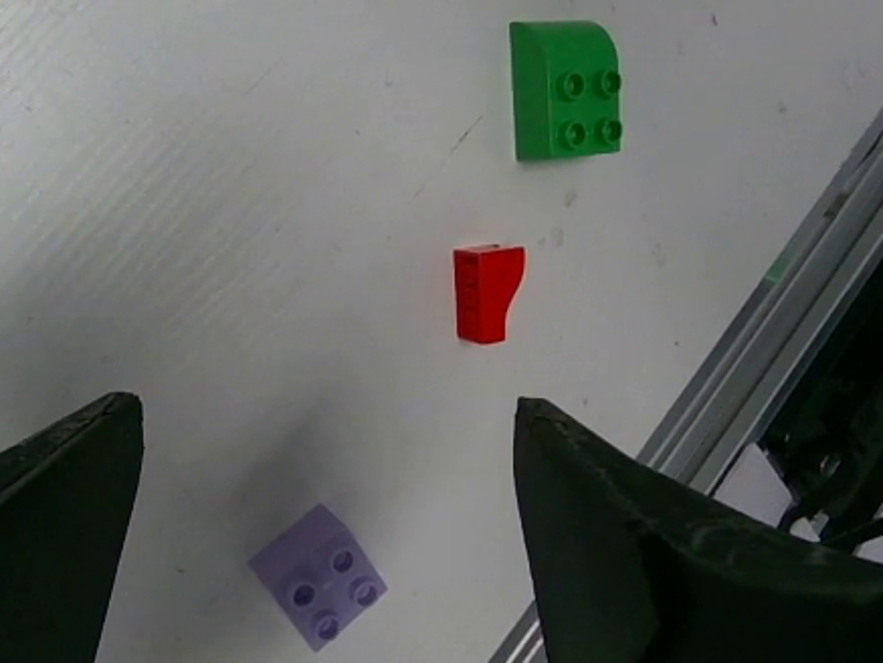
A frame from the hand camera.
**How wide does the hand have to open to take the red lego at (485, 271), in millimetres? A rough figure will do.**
19

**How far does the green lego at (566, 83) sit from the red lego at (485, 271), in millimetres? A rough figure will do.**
67

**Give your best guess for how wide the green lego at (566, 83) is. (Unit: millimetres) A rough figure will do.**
36

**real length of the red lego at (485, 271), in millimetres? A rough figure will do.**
33

